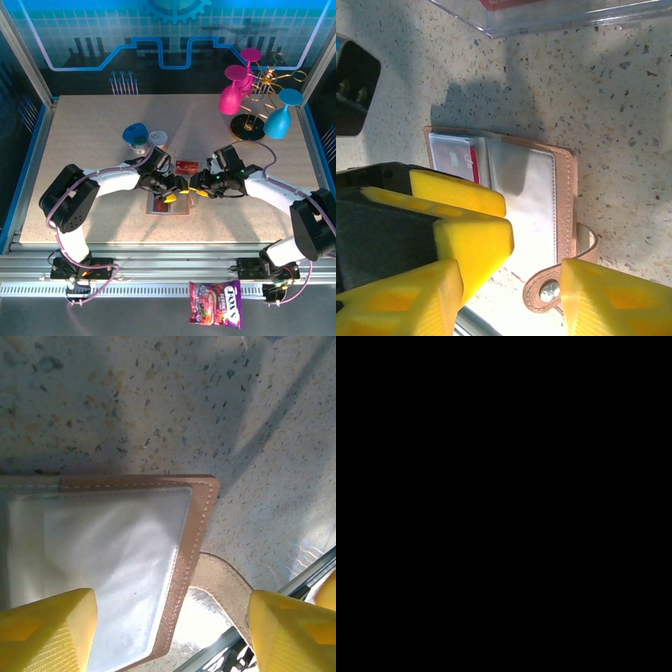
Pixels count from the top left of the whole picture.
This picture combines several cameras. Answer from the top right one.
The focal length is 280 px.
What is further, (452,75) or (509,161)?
(452,75)

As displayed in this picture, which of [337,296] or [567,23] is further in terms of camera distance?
[567,23]

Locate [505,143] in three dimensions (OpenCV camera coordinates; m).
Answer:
(0.001, -0.016, 0.178)

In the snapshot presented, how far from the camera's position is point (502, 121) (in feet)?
0.591

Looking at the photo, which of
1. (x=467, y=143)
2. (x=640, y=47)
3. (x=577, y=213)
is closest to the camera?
(x=640, y=47)

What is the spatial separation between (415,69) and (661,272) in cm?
23.0

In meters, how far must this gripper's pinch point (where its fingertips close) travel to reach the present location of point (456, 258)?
0.018

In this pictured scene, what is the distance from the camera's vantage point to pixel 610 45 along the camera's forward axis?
120mm

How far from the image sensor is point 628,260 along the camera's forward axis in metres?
0.144

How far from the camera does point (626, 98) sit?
0.122 m

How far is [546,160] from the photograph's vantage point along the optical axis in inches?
6.14

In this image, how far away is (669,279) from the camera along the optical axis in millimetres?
131

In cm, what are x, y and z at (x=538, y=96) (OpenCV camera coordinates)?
(1.9, -4.0, 15.5)

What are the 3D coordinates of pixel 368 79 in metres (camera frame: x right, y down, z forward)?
(-0.068, -0.044, 0.137)

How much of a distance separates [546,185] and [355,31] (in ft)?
0.922

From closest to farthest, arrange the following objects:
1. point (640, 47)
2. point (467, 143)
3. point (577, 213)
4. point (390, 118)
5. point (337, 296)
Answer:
point (337, 296) < point (640, 47) < point (577, 213) < point (467, 143) < point (390, 118)

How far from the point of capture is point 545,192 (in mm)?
163

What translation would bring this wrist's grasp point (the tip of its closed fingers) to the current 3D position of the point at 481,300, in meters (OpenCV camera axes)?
(-0.023, 0.097, 0.178)

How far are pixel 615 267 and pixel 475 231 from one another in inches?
3.69

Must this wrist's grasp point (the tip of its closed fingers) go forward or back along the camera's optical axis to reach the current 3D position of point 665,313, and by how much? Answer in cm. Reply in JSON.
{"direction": "back", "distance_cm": 3.5}

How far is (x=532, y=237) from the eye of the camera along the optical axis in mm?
183

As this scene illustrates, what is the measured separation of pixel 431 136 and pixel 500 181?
2.91 inches

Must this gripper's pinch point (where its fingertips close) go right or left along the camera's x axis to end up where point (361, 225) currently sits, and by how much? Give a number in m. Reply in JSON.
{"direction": "left", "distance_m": 0.048}

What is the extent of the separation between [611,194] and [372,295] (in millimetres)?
116

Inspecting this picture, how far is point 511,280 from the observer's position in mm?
224

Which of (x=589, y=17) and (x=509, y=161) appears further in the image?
(x=509, y=161)
